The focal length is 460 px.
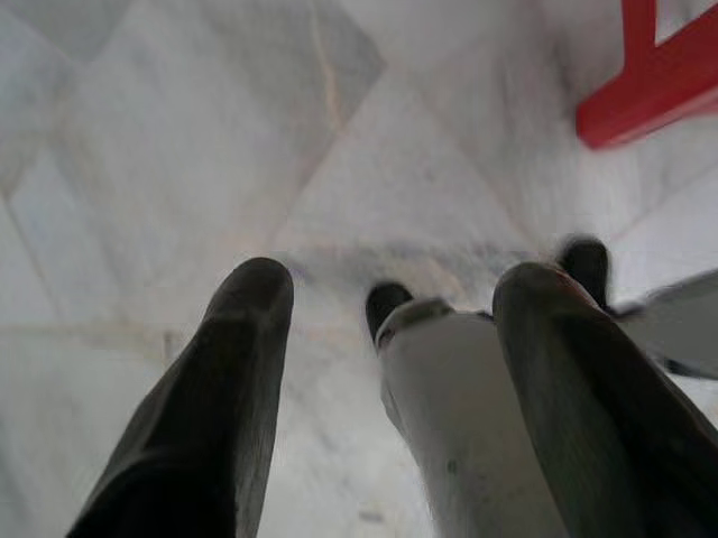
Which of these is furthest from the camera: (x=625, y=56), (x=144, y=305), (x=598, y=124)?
(x=144, y=305)

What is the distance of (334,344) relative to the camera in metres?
0.61

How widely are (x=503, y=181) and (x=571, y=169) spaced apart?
0.301 ft

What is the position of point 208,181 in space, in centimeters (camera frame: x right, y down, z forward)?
(-20.5, -11.3, 60.7)

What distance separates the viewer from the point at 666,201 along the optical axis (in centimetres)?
60.2

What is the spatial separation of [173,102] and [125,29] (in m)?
0.11

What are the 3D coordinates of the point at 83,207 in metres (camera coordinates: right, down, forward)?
(-0.375, -0.079, 0.611)

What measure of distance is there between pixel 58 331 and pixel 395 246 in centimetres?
47.2

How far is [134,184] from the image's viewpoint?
1.997 ft

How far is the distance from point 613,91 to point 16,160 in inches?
29.99

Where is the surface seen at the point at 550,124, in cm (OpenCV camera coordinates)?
(24.7, -18.5, 59.7)

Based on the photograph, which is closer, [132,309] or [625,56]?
[625,56]

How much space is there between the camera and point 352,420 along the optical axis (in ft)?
2.03

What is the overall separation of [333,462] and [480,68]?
0.56 metres

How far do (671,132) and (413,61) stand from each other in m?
0.35

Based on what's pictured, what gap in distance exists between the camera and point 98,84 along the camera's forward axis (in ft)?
1.98

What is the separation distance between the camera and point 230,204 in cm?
60.8

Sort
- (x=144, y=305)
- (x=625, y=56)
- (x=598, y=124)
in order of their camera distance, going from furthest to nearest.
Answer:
(x=144, y=305)
(x=598, y=124)
(x=625, y=56)

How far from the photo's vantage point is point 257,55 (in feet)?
1.96

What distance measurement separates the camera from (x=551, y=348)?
7.5 cm

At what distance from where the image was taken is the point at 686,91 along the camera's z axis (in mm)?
436

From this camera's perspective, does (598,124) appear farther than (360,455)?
No
